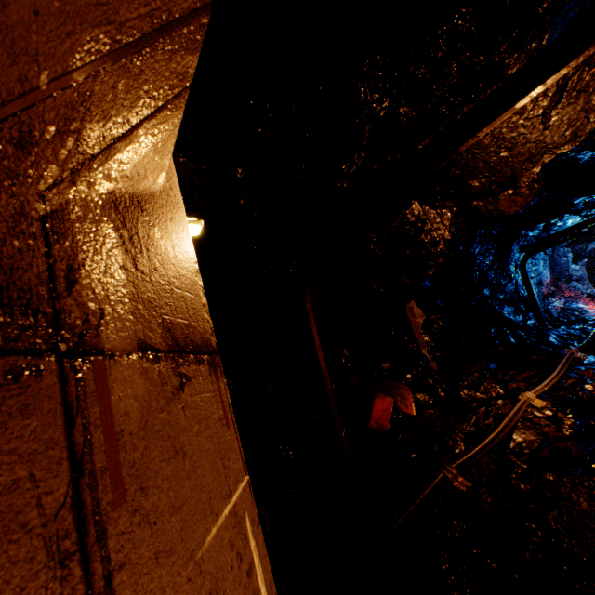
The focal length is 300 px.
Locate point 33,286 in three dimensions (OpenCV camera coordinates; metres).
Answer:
(-0.44, -0.02, 0.49)

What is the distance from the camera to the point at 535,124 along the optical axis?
15.5 ft

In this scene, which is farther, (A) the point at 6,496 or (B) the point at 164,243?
(B) the point at 164,243

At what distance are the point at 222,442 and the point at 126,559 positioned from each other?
1.84 ft

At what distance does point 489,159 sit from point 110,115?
6.38m

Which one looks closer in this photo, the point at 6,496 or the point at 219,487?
the point at 6,496

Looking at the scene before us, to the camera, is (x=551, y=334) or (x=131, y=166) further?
(x=551, y=334)

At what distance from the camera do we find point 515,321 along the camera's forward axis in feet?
32.5

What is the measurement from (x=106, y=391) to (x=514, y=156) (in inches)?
269

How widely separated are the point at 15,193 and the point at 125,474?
54 centimetres

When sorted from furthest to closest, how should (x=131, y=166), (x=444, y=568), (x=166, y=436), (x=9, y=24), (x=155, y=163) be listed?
(x=444, y=568), (x=155, y=163), (x=131, y=166), (x=166, y=436), (x=9, y=24)

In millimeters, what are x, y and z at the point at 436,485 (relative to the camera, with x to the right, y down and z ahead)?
(1746, 2364, 3736)

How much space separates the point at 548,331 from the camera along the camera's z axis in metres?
9.49

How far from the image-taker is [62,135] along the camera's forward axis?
528 mm

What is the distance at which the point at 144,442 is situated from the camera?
0.65 metres

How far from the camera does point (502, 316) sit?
9.66 m

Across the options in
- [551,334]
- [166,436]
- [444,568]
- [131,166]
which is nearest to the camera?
[166,436]

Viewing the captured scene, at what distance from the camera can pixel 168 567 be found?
23.8 inches

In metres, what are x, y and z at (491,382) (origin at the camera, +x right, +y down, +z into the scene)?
(4.29, 1.88, 6.59)

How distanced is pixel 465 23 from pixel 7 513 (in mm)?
3934

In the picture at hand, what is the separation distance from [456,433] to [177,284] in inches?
207

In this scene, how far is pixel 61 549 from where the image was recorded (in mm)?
410

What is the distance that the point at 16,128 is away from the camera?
1.42 ft
